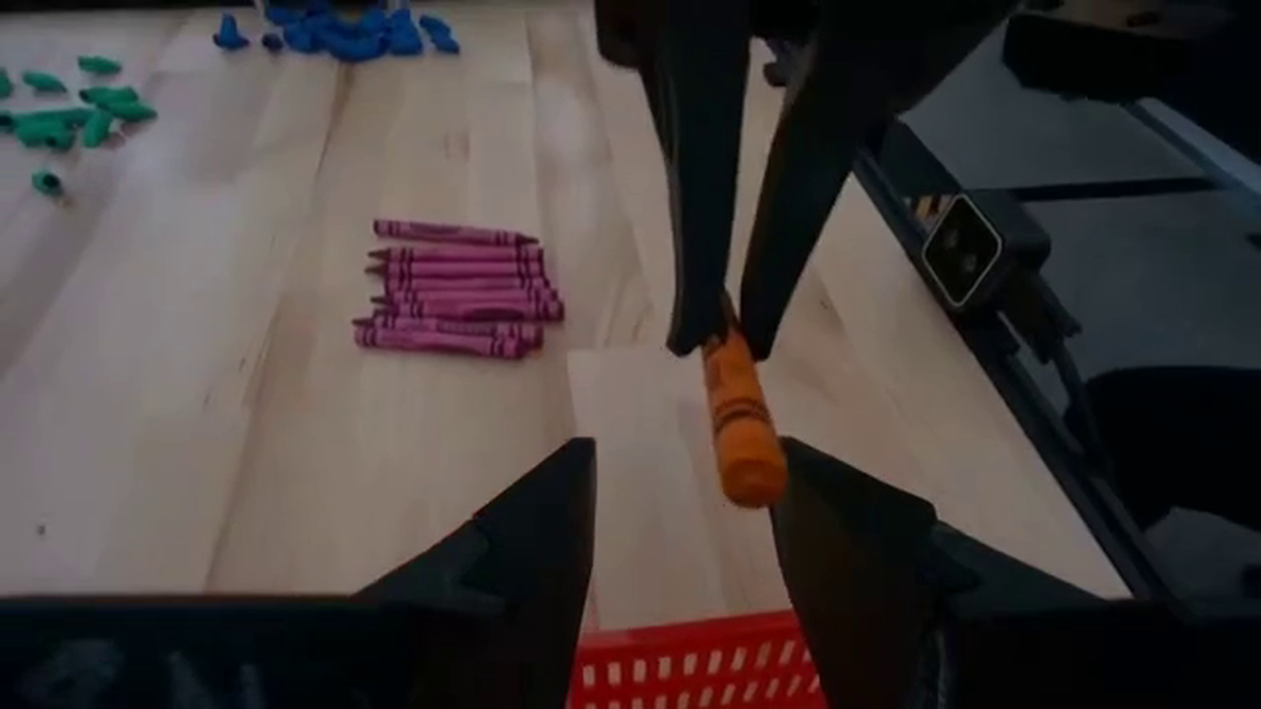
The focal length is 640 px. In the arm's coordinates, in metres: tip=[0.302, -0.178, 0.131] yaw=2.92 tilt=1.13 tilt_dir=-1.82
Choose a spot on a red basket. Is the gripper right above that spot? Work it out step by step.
Red basket: pixel (730, 660)
Going straight down, the gripper lands at: (693, 471)
Error right in the image: about 0.022 m
Error up in the image: about 0.003 m
Image right, in the arm's axes = (cos(yaw), sin(yaw)) = (cos(2.92), sin(2.92)) = (-0.976, 0.220)
Image up, in the arm's axes = (-sin(yaw), cos(yaw)) = (-0.220, -0.976)
Move = error right * image right + error up * image up = 0.022 * (-0.976, 0.220) + 0.003 * (-0.220, -0.976) = (-0.022, 0.002) m
Goal = tip + move = (0.302, -0.178) + (-0.022, 0.002) = (0.280, -0.176) m
Distance to move = sqrt((-0.022)^2 + 0.002^2) = 0.022 m
Lined up (within 0.02 m)? 0.022 >= 0.02, so no
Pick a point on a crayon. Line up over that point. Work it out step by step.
Crayon: pixel (391, 229)
Going straight down, the gripper lands at: (693, 471)
Error right in the image: about -0.139 m
Error up in the image: about 0.236 m
Image right, in the arm's axes = (cos(yaw), sin(yaw)) = (cos(2.92), sin(2.92)) = (-0.976, 0.220)
Image up, in the arm's axes = (-sin(yaw), cos(yaw)) = (-0.220, -0.976)
Move = error right * image right + error up * image up = -0.139 * (-0.976, 0.220) + 0.236 * (-0.220, -0.976) = (0.084, -0.261) m
Goal = tip + move = (0.302, -0.178) + (0.084, -0.261) = (0.386, -0.439) m
Distance to move = sqrt(0.084^2 + (-0.261)^2) = 0.274 m
Already lined up (within 0.02 m)? 0.274 >= 0.02, so no
